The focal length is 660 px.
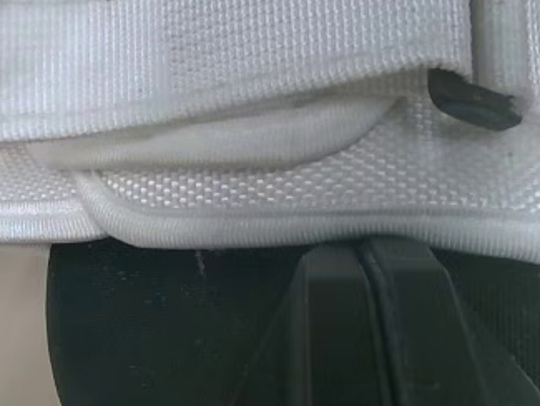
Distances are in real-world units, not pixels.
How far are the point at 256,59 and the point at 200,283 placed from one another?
3.9 cm

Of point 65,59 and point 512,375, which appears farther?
point 65,59

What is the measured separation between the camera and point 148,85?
0.320 feet

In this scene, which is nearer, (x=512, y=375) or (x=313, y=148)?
(x=512, y=375)

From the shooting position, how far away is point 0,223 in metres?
0.122

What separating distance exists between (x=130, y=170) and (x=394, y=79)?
0.044 meters

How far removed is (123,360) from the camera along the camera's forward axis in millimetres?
110

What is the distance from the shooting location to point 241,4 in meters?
0.094

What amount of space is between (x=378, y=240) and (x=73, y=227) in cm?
5.7

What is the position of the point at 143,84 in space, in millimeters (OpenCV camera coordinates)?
(-18, -17, 98)

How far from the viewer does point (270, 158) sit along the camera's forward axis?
0.098 meters

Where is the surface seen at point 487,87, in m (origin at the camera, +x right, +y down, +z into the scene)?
(0.031, -0.016, 0.091)

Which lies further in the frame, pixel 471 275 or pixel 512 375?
pixel 471 275

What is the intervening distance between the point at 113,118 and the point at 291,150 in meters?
0.027

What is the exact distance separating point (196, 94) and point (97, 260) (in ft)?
0.138

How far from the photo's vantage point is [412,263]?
7.9 cm

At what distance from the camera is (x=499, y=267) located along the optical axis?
0.095m

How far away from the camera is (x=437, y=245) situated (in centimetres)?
9.3

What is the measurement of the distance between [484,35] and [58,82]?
0.063 metres

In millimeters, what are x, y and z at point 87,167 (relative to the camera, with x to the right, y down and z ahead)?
(-30, -6, 108)

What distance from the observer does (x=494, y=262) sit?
0.313 ft
